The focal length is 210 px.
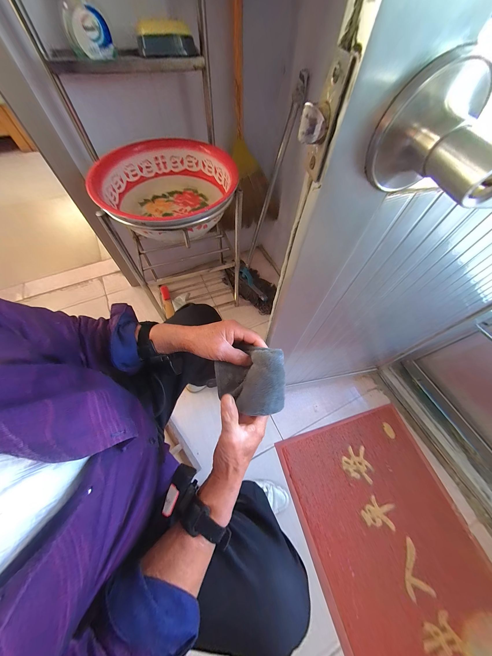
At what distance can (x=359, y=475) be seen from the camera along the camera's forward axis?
768mm

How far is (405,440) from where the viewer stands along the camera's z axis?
0.81m

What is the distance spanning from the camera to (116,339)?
34.3 cm

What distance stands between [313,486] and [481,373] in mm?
706

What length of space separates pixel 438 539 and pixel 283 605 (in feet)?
2.48

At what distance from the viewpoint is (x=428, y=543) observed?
69.2cm

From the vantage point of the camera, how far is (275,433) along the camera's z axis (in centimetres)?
83.8

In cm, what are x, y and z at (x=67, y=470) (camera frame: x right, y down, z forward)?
(-18.5, 14.8, 21.6)

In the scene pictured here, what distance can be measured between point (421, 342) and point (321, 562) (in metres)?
0.76

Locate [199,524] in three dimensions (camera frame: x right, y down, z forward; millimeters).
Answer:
(-62, 265, 280)

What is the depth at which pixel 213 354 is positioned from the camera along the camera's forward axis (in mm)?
333

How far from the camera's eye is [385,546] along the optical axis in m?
0.68

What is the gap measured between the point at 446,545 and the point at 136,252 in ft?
4.90

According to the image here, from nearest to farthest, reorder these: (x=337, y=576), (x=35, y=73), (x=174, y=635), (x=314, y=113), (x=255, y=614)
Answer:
(x=314, y=113), (x=174, y=635), (x=255, y=614), (x=35, y=73), (x=337, y=576)

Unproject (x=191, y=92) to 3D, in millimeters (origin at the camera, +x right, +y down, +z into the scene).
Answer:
(-155, -673, 595)

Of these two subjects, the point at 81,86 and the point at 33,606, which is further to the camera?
the point at 81,86

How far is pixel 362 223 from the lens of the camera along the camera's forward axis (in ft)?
0.62

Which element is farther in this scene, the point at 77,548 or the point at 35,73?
the point at 35,73

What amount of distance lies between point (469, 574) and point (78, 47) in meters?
1.68

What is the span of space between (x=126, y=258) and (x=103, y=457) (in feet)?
1.98

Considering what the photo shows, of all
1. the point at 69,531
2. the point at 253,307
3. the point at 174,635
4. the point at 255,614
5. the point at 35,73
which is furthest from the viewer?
the point at 253,307

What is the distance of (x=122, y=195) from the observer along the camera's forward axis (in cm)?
63.7

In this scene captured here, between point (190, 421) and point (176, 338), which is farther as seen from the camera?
point (190, 421)
